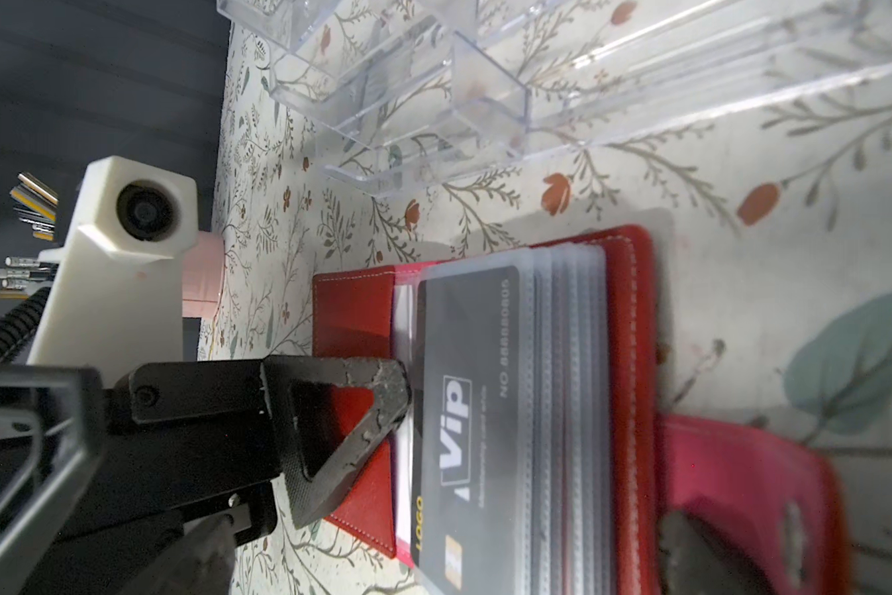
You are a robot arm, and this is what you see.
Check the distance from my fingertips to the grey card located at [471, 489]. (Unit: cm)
1.5 cm
